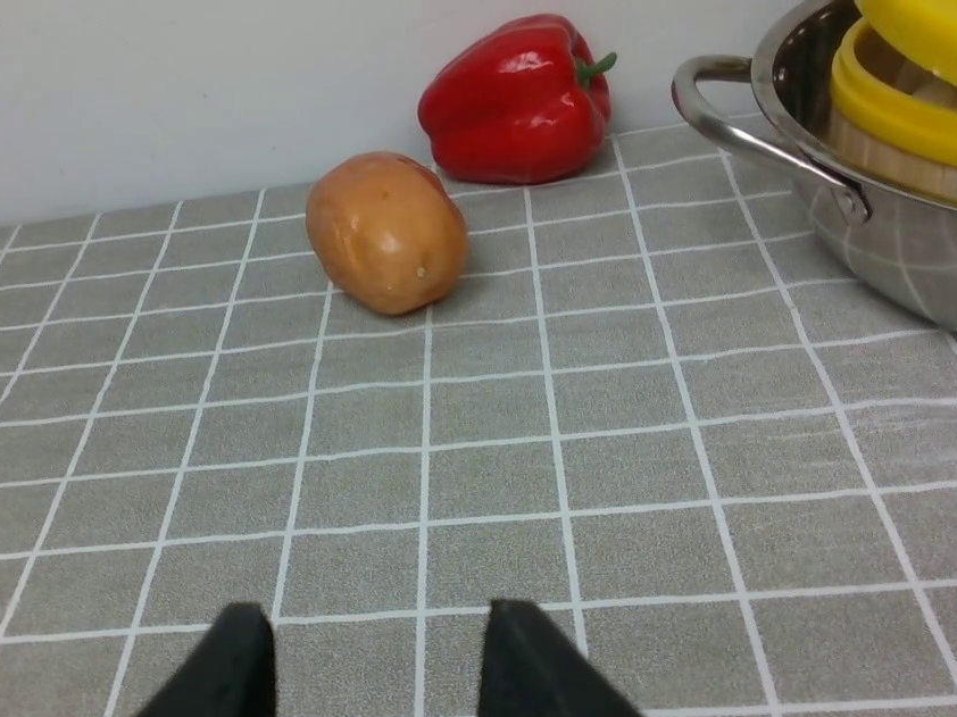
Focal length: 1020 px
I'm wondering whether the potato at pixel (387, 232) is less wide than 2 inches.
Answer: no
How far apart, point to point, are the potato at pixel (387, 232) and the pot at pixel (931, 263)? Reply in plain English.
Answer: Approximately 7.5 inches.
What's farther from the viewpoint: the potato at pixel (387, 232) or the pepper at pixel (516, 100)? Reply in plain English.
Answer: Farther: the pepper
